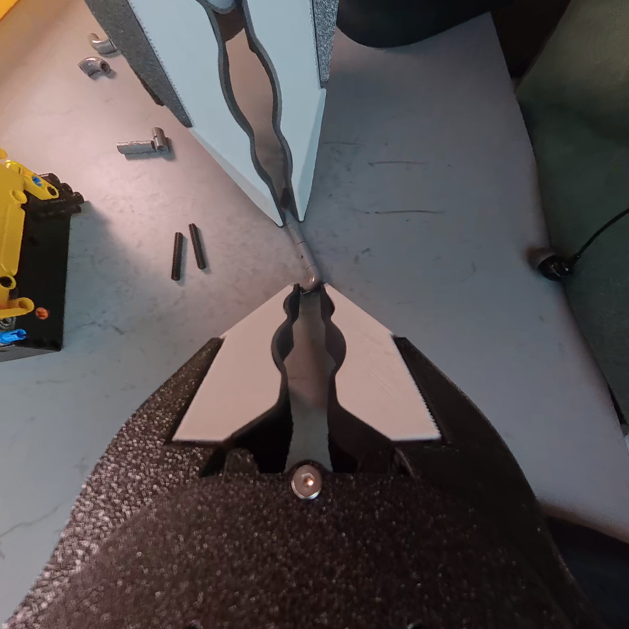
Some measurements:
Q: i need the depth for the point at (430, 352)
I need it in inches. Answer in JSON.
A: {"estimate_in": 5.7}
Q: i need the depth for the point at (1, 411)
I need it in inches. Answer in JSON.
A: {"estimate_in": 5.8}
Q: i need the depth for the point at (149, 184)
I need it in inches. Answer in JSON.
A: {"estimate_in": 7.1}
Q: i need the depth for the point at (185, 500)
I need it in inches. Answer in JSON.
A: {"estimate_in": 1.9}
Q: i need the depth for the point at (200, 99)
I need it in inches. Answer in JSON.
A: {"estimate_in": 4.4}
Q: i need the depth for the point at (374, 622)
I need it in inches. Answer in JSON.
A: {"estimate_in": 1.5}
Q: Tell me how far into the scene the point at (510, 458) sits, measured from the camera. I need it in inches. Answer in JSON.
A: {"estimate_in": 2.4}
